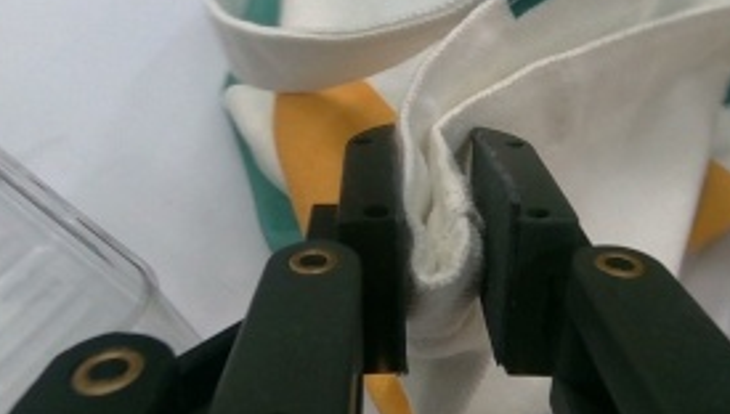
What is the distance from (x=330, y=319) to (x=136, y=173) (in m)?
0.206

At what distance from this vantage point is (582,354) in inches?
2.94

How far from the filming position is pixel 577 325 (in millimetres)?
72

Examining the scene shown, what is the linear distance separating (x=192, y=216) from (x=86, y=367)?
0.586 ft

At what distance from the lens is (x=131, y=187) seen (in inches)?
9.66

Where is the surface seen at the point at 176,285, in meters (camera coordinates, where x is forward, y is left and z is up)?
(0.221, 0.070, -0.029)

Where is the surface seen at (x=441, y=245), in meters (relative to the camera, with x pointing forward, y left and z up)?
(0.100, -0.013, -0.007)

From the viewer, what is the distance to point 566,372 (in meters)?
0.078

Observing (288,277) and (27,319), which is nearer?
(288,277)

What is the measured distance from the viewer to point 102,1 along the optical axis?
30.8cm

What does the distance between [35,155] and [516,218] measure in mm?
238

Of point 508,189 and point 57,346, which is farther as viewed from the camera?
point 57,346

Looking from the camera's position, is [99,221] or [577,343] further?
[99,221]

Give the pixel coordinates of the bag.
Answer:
[577, 72]

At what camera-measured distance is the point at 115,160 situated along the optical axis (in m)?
0.253

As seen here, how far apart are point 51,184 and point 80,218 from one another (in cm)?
2.4

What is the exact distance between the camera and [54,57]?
0.942ft

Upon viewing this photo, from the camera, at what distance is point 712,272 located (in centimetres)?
21.6
